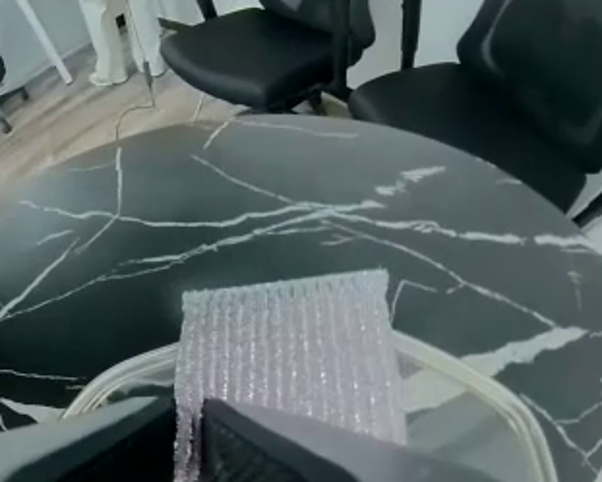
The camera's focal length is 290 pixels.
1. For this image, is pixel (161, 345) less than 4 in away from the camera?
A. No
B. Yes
A
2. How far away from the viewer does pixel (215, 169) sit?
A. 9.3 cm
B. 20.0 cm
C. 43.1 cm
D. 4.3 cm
B
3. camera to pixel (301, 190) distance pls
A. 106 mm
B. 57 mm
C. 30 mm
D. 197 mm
D
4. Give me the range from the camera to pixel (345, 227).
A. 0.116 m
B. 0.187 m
B
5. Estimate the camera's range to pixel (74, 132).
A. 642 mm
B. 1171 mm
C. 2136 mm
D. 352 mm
B
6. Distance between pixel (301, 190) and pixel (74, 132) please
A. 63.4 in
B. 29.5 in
A
